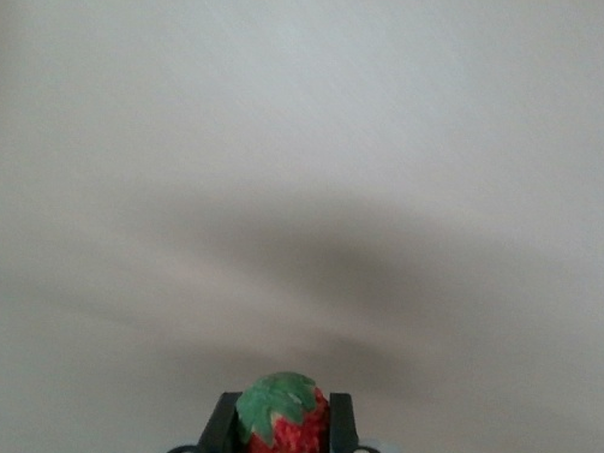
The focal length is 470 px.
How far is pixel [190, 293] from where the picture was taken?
25 centimeters
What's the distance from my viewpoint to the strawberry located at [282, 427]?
13 centimeters
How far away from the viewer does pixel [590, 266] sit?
23 centimeters
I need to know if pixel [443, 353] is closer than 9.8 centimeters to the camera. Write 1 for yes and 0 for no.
0
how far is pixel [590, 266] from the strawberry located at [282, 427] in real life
18 centimeters
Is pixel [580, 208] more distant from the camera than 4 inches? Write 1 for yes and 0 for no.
1
